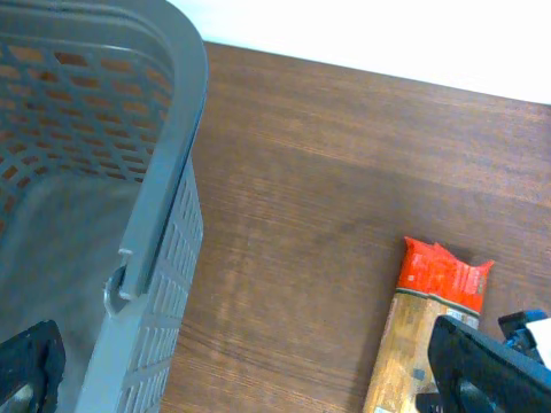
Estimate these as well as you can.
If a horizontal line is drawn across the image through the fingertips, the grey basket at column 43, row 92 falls above it.
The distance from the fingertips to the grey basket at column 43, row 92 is 0.313 metres.
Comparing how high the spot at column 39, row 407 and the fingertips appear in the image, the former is lower.
